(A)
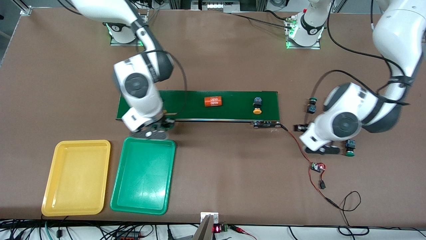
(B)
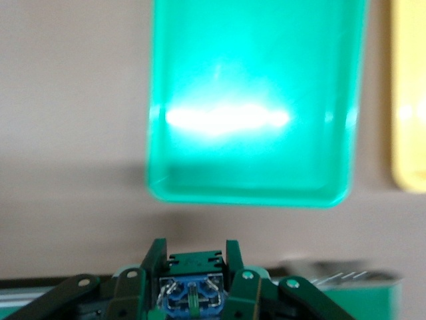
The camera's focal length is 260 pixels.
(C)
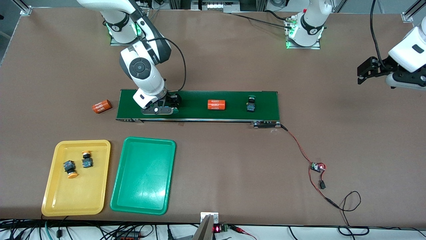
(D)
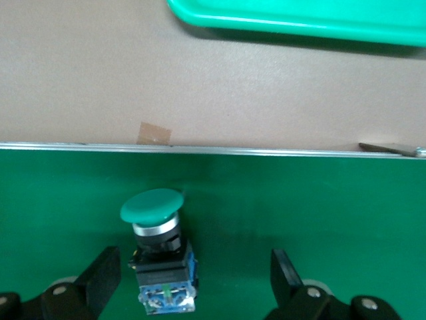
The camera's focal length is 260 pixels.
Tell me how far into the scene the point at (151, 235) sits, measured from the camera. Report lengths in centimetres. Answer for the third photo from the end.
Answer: 33.6
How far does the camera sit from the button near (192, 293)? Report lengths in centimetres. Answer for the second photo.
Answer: 12.3
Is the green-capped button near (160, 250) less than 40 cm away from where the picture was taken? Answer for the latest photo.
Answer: yes
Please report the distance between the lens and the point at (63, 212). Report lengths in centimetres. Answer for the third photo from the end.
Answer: 32.7
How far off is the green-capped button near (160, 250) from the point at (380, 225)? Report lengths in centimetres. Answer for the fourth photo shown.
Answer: 15.0
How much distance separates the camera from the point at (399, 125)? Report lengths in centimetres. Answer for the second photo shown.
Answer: 32.7
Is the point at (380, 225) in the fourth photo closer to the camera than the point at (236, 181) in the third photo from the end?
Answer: yes
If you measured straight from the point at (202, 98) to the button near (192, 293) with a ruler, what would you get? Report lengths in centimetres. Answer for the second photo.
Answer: 24.8
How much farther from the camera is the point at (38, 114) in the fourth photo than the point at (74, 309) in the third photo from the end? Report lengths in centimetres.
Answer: 14.1
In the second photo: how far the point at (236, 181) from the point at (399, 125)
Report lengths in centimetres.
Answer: 22.1
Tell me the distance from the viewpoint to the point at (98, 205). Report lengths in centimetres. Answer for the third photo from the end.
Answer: 32.9
